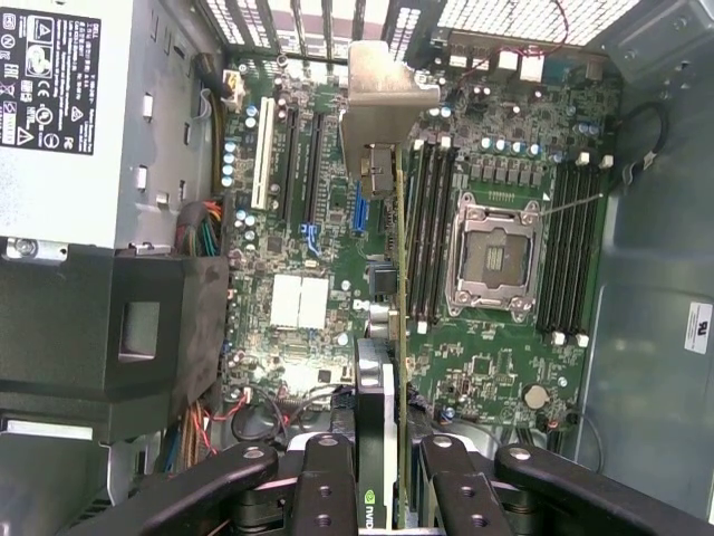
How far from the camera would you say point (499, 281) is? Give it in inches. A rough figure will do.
14in
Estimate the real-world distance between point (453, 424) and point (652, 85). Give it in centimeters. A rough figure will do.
30cm
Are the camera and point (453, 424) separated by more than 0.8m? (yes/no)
No
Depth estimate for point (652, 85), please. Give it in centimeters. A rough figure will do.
31cm
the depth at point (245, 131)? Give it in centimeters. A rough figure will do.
35cm
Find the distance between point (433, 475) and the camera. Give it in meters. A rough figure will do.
0.09m
